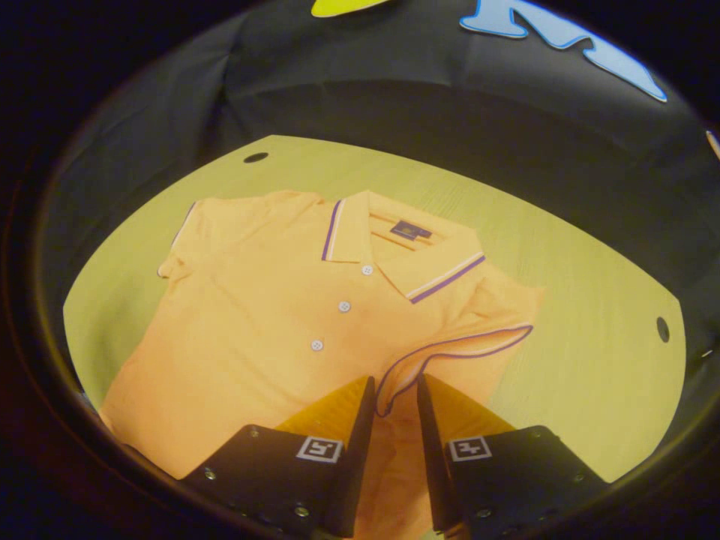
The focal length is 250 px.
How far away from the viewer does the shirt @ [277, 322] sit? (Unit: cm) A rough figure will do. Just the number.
19
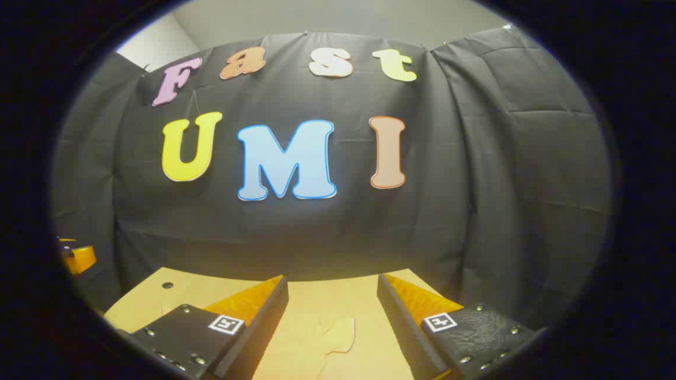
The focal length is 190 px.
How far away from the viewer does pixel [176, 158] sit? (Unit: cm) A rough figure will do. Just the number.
66
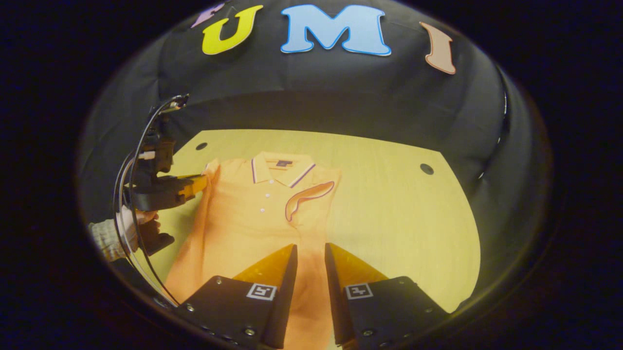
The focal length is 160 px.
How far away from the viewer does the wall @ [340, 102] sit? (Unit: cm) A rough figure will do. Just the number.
47
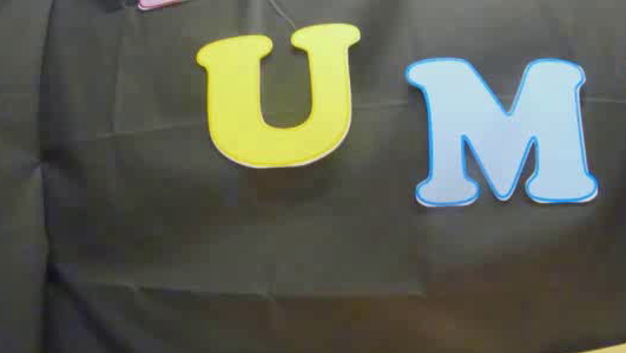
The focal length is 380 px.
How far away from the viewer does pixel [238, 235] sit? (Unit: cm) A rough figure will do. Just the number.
78
